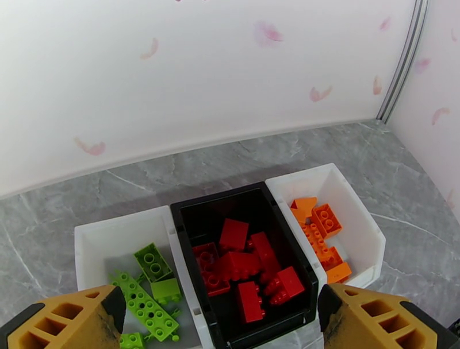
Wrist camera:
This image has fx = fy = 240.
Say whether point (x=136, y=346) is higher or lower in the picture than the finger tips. lower
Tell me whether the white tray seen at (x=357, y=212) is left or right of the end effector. right
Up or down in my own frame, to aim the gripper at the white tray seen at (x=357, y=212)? down
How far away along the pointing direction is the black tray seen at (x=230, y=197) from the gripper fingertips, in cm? 18.8 cm
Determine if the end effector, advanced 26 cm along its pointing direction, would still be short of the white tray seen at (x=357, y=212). nope
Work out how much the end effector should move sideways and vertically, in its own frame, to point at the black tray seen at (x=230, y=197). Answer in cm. right by 0.8 cm and down by 6.4 cm
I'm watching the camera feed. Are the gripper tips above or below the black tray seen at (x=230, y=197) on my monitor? below
